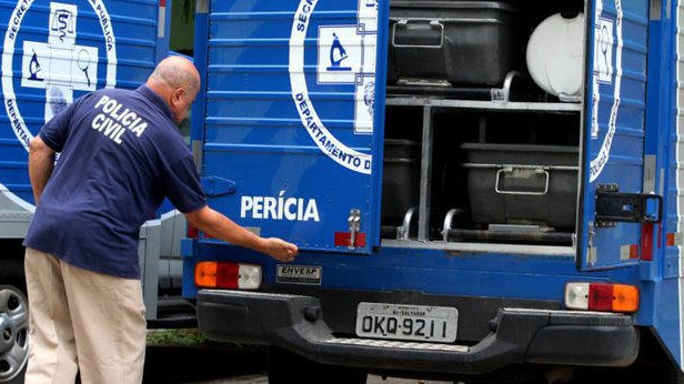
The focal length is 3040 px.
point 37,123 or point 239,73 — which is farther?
point 37,123

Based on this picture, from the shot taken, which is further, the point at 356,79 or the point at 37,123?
the point at 37,123

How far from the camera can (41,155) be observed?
1276 centimetres

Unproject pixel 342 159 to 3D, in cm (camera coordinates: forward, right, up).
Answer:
(1472, 0, 16)

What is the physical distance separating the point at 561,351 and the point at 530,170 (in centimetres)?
165

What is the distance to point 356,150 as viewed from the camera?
1464 cm

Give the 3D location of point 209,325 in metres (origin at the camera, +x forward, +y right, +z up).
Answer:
(15.36, -0.67, -0.68)

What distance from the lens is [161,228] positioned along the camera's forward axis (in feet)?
66.4

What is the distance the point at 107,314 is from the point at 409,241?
314 cm

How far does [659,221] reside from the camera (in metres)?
14.8

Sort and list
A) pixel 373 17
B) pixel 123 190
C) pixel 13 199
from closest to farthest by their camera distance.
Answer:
pixel 123 190 < pixel 373 17 < pixel 13 199

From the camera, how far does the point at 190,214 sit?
41.7 ft

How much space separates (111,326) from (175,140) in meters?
0.81

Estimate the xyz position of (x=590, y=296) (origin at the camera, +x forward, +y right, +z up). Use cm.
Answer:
(1427, 117, -49)

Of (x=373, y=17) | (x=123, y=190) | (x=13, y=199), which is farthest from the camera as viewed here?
(x=13, y=199)

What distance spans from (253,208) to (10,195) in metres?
3.42

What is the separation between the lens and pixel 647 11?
15.0 m

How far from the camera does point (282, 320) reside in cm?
1487

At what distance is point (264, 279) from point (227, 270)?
237 millimetres

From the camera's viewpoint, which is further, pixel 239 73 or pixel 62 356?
pixel 239 73

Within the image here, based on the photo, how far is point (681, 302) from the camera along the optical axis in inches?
606

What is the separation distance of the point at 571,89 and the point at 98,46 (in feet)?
15.7

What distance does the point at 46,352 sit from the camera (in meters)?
12.6
